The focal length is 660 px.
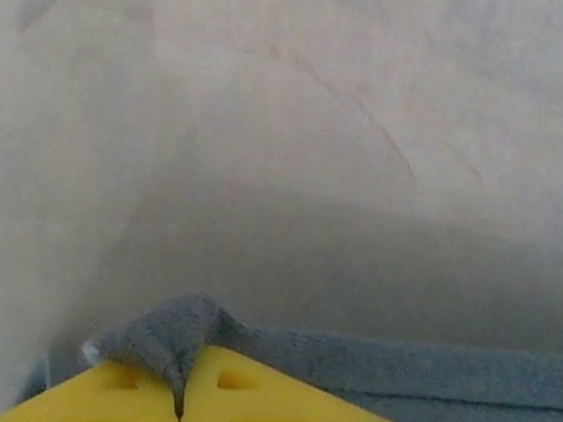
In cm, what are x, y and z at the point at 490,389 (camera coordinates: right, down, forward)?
(5.1, 4.4, 18.1)

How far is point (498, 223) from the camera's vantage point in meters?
0.18

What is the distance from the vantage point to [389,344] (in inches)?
6.66

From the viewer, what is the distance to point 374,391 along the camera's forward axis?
17.0 cm

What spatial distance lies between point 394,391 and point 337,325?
0.02 metres

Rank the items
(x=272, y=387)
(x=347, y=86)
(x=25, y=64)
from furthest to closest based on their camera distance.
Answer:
(x=347, y=86) > (x=25, y=64) > (x=272, y=387)

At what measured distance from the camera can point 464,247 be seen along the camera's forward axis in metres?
0.18

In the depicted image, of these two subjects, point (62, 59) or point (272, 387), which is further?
point (62, 59)

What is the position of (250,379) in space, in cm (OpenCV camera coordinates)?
(-0.4, 2.0, 8.3)

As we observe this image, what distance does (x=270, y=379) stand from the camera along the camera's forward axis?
0.08 meters

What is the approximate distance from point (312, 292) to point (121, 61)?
7.4 centimetres

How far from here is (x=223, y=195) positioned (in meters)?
0.16

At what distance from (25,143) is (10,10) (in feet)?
0.10

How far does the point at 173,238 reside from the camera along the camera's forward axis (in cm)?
15.6

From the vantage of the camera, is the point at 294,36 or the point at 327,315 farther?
the point at 327,315

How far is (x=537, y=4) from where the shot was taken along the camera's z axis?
0.17 m

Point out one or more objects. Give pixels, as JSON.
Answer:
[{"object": "t-shirt", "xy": [171, 327]}]

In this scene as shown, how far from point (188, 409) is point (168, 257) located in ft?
0.28
